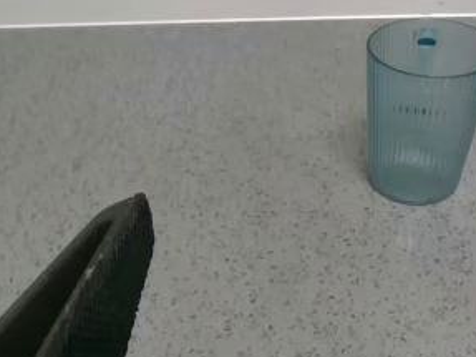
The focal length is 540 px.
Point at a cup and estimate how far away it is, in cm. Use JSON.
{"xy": [428, 108], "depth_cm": 33.4}
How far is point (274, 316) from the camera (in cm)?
33.0
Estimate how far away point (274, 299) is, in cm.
33.9
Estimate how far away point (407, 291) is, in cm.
34.2
